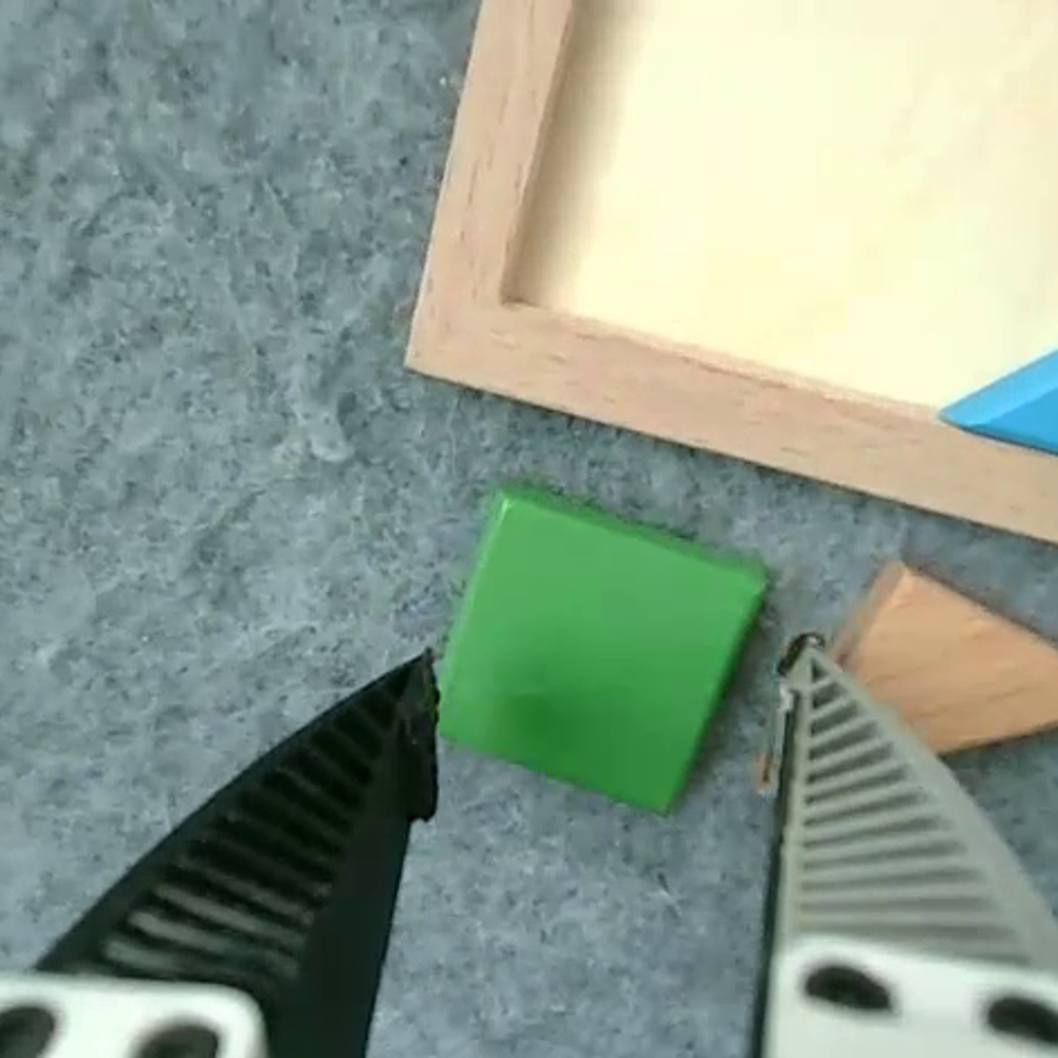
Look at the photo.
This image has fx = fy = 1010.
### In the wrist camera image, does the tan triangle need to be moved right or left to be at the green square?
left

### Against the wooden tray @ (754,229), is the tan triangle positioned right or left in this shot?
right

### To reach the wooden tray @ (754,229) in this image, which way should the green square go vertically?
up

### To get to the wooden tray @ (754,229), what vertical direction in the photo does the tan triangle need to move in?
up

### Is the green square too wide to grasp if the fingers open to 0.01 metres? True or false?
true

